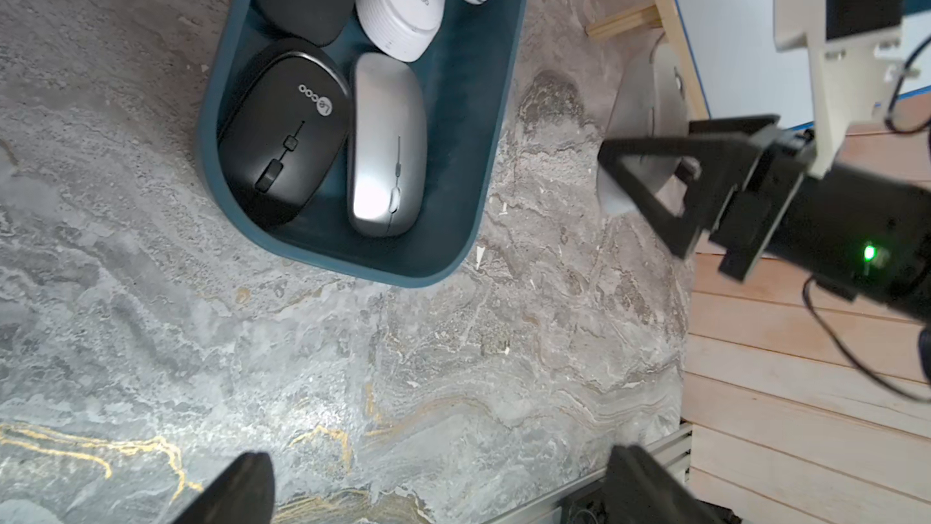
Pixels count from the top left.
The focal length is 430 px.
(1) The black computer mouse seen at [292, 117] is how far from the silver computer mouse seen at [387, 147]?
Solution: Around 2.4 inches.
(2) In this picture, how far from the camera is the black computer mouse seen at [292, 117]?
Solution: The depth is 8.8 inches.
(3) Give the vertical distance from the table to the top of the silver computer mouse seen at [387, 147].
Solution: Its top is 1.1 inches up.
